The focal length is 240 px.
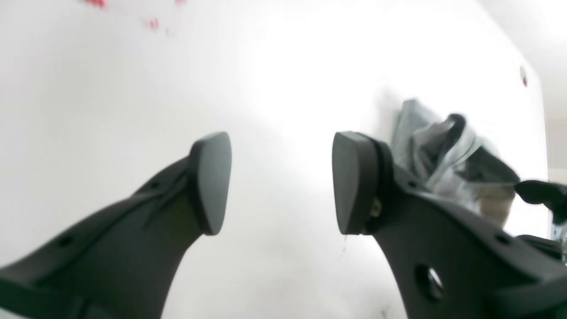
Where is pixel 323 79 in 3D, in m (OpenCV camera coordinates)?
(0.042, -0.100, 0.292)

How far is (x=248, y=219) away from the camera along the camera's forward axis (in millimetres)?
224

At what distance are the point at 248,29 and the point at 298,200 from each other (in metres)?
0.187

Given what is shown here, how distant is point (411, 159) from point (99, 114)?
1.158ft

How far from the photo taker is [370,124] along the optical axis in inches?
12.77

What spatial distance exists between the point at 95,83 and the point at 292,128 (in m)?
0.171

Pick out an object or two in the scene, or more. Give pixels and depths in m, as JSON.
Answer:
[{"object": "T-shirt", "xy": [438, 141], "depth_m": 0.321}]

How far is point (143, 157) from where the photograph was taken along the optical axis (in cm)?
18.7

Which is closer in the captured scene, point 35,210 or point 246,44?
point 35,210

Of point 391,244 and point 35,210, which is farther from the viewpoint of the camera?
point 35,210

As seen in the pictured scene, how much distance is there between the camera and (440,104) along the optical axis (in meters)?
0.422

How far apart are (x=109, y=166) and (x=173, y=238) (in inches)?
5.38

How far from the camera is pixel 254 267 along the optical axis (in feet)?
0.730

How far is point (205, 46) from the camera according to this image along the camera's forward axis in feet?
0.736

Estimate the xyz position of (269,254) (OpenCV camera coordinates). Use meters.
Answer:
(-0.018, 0.089, 0.231)

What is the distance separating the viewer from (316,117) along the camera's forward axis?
0.917 ft

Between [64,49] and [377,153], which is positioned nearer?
[377,153]

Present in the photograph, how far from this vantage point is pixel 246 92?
23.9 cm
